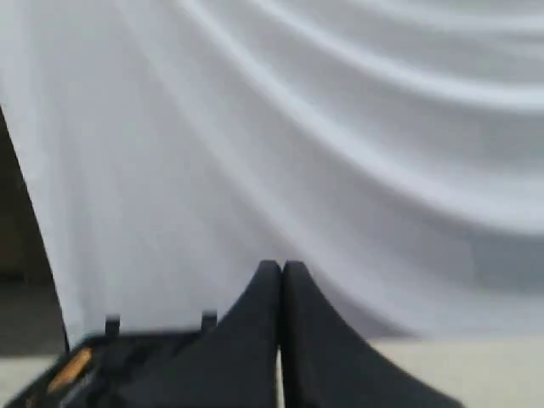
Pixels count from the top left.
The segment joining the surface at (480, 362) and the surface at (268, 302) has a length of 60.4 centimeters.
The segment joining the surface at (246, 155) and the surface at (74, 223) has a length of 37.1 centimeters.
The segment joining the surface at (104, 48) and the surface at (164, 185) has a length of 24.7 centimeters.
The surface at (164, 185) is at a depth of 76.6 centimeters.
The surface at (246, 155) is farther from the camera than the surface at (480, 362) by 15.2 centimeters.
